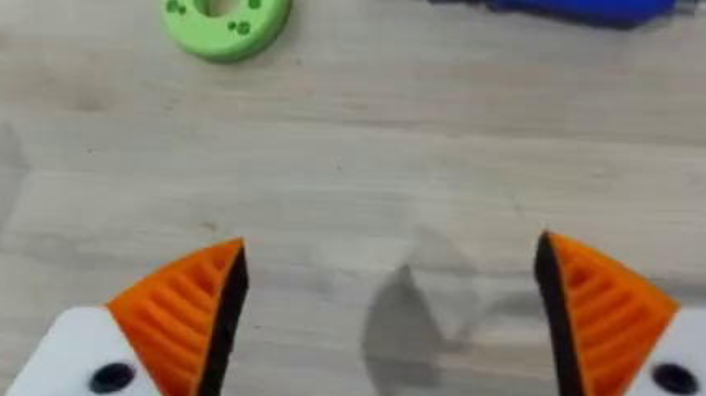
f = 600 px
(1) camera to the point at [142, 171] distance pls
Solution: From the viewpoint of this photo, the point at [142, 171] is 42.9 cm away.
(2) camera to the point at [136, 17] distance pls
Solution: From the viewpoint of this photo, the point at [136, 17] is 45.1 cm away.
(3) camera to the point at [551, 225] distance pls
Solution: From the viewpoint of this photo, the point at [551, 225] is 35.7 cm away.
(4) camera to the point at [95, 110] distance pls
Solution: From the viewpoint of this photo, the point at [95, 110] is 44.7 cm away.
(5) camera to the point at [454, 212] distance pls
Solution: From the viewpoint of this photo, the point at [454, 212] is 37.2 cm away.
